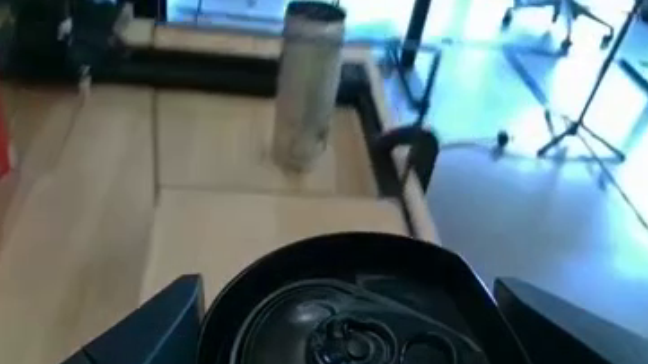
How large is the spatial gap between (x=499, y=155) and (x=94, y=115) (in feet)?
6.619

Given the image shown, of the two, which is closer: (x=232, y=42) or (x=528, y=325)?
(x=528, y=325)

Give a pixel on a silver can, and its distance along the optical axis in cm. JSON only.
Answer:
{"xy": [356, 361], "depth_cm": 9.2}

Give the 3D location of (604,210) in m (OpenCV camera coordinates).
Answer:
(1.043, 0.108, 2.186)

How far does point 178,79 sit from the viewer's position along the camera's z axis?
26.61 inches

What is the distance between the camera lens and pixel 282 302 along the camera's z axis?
10.3 cm

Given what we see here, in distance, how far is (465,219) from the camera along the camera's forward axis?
1996mm

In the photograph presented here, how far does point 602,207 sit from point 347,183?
1.905 metres

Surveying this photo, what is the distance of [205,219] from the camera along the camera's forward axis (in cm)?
44.2

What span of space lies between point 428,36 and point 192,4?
1.280m

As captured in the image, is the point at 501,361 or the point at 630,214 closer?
the point at 501,361

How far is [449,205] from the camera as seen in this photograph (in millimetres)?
2048

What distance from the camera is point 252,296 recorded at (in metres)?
0.104

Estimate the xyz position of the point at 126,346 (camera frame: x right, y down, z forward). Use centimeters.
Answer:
(-2.5, 2.1, 7.3)

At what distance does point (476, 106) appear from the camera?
269.2 centimetres

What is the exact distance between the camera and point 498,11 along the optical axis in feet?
12.136

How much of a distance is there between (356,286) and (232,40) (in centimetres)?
71.3
